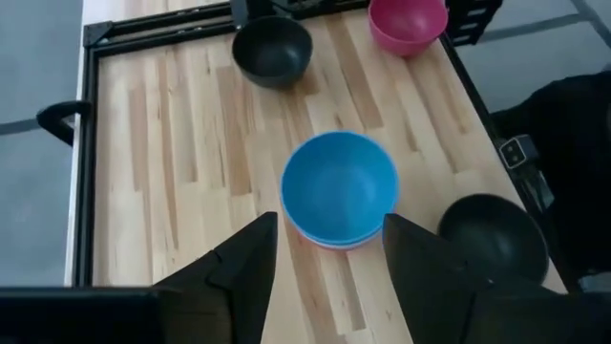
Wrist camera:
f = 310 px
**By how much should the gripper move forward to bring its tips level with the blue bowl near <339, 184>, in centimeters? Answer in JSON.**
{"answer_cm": 32.2}

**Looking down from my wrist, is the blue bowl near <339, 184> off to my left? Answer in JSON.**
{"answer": false}

